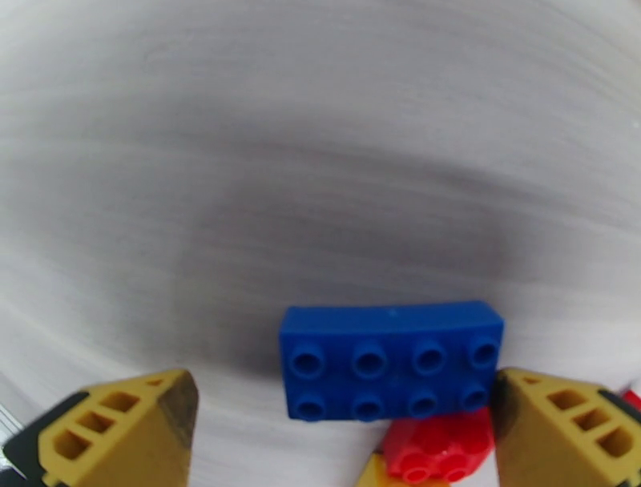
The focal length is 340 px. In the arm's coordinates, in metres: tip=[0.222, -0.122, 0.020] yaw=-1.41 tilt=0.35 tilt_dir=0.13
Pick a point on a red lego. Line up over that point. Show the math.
Red lego: at (437, 447)
Going straight down, the gripper lands at: (344, 395)
Error right in the image ≈ 0.031 m
Error up in the image ≈ -0.021 m
Image right, in the arm's axes = (cos(yaw), sin(yaw)) = (cos(-1.41), sin(-1.41)) = (0.160, -0.987)
Image up, in the arm's axes = (-sin(yaw), cos(yaw)) = (0.987, 0.160)
Move = error right * image right + error up * image up = 0.031 * (0.160, -0.987) + (-0.021) * (0.987, 0.160) = (-0.016, -0.034) m
Goal = tip + move = (0.222, -0.122) + (-0.016, -0.034) = (0.206, -0.156) m
Length of the move = sqrt((-0.016)^2 + (-0.034)^2) = 0.038 m
Already lined up (within 0.02 m)? 0.038 >= 0.02, so no
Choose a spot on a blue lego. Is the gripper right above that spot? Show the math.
Blue lego: at (365, 364)
Going straight down, the gripper lands at: (344, 395)
Error right in the image ≈ 0.005 m
Error up in the image ≈ 0.014 m
Image right, in the arm's axes = (cos(yaw), sin(yaw)) = (cos(-1.41), sin(-1.41)) = (0.160, -0.987)
Image up, in the arm's axes = (-sin(yaw), cos(yaw)) = (0.987, 0.160)
Move = error right * image right + error up * image up = 0.005 * (0.160, -0.987) + 0.014 * (0.987, 0.160) = (0.015, -0.003) m
Goal = tip + move = (0.222, -0.122) + (0.015, -0.003) = (0.237, -0.125) m
Length of the move = sqrt(0.015^2 + (-0.003)^2) = 0.015 m
Lined up (within 0.02 m)? 0.015 < 0.02, so yes
